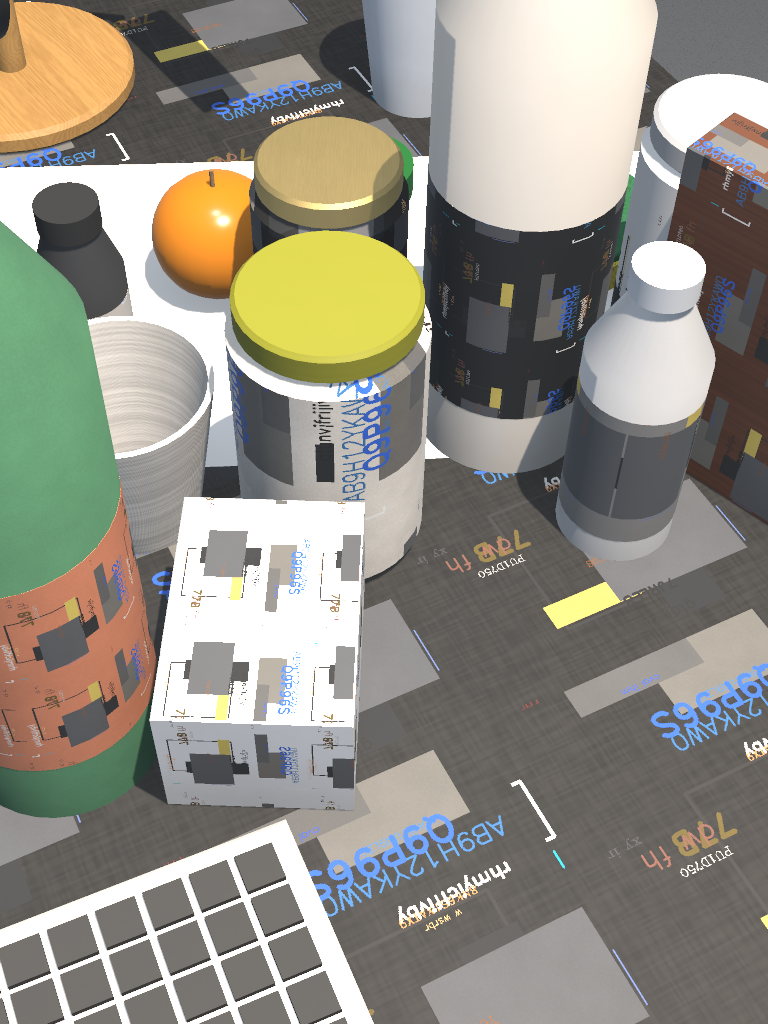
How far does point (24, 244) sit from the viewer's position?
424 mm

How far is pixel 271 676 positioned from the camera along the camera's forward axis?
0.549 m

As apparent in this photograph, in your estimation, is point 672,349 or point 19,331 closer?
point 19,331

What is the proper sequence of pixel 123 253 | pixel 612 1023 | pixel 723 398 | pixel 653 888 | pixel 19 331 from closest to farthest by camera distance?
pixel 19 331
pixel 612 1023
pixel 653 888
pixel 723 398
pixel 123 253

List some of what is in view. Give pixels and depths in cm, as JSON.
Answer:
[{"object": "box", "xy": [262, 655], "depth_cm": 55.5}]

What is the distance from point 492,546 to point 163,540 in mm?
158

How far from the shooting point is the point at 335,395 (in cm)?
56.1

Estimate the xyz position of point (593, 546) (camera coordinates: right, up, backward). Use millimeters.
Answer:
(100, -16, -671)

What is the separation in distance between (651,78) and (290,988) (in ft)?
2.144

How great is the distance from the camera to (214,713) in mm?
538

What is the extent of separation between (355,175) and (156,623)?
0.233m

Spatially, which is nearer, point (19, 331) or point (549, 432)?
point (19, 331)

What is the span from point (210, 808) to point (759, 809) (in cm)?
23.1

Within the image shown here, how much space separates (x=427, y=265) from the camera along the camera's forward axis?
0.646 m

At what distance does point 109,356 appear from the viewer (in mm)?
666

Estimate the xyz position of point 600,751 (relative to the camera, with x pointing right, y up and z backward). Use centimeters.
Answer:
(9.4, -10.4, -60.8)

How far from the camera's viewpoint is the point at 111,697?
1.772 feet

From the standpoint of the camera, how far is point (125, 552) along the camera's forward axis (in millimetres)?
508
